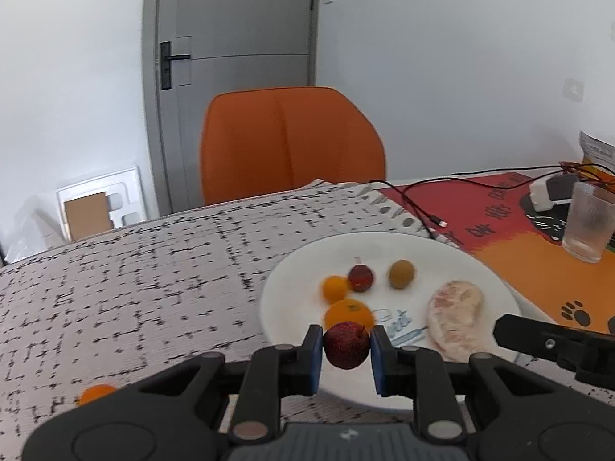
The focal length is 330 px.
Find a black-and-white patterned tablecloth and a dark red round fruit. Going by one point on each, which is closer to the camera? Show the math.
Black-and-white patterned tablecloth: at (129, 278), depth ~ 29.9 cm
Dark red round fruit: at (346, 345), depth ~ 12.8 cm
Comparison: 12.8 < 29.9
Closer to the camera: dark red round fruit
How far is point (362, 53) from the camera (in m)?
1.20
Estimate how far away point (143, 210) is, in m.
1.40
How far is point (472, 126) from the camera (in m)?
0.88
